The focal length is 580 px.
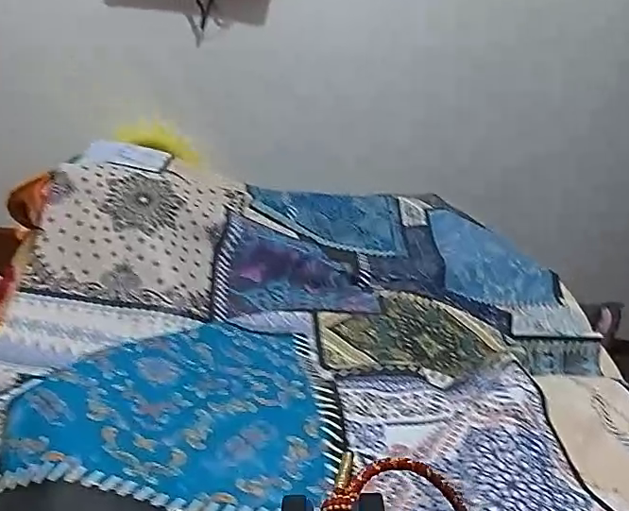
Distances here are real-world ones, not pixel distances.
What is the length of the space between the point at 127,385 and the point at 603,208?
1885 millimetres

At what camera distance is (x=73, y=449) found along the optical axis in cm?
30.4

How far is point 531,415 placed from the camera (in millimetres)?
392

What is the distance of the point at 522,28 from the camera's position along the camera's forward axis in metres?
1.56

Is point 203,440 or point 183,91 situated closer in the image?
point 203,440

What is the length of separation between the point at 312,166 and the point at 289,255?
0.89 meters

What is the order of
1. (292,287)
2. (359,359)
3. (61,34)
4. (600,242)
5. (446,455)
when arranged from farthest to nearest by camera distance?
(600,242), (61,34), (292,287), (359,359), (446,455)

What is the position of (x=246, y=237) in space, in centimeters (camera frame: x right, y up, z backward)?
(-8.9, 2.5, -75.4)

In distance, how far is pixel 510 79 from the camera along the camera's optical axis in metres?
1.62

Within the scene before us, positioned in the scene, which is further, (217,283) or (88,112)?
(88,112)

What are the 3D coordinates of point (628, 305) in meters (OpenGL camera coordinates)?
(1.241, -0.154, -2.061)

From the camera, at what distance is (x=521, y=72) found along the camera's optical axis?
63.62 inches

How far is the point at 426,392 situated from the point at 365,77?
4.165 feet

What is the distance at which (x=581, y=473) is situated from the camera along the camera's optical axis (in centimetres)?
35.9

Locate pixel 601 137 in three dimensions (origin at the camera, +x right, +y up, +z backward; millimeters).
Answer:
(935, 428, -1743)

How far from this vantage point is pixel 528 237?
1855mm

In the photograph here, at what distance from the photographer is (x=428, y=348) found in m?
0.59

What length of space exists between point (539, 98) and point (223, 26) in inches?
37.38

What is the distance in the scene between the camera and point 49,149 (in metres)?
1.46

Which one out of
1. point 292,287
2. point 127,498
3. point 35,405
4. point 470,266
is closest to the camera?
point 127,498

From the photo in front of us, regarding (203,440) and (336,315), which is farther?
(336,315)

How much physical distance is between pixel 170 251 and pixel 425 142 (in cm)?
115.3

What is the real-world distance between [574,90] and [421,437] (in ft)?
5.30
